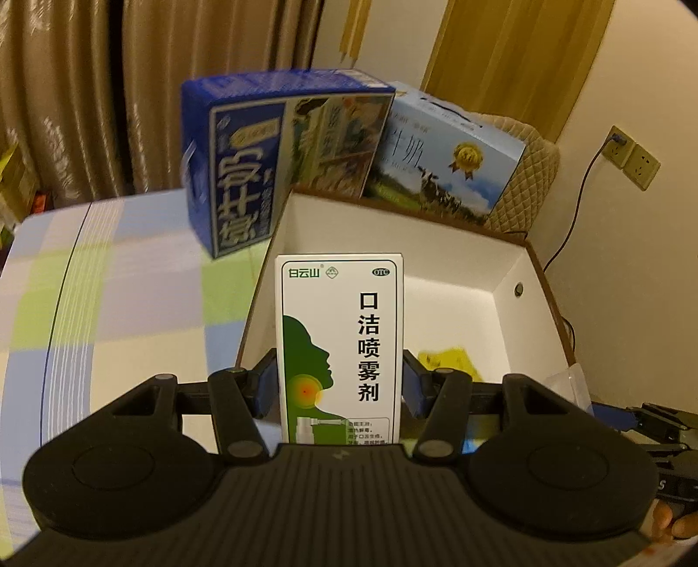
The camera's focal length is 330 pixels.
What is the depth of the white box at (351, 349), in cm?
12.9
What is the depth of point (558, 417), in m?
0.061
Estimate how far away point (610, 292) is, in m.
0.643
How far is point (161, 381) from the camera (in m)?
0.086
